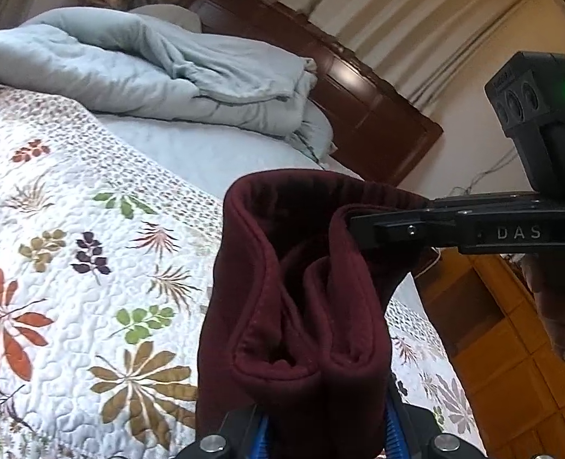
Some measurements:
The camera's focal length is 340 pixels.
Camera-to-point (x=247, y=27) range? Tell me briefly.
Roughly 1.69 metres from the viewpoint.
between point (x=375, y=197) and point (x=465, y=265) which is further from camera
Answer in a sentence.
Point (x=465, y=265) sits farther back.
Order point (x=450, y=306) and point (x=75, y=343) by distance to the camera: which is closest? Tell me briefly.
Closer: point (x=75, y=343)
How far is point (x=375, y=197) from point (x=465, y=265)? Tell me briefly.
Just about 2.30 metres.
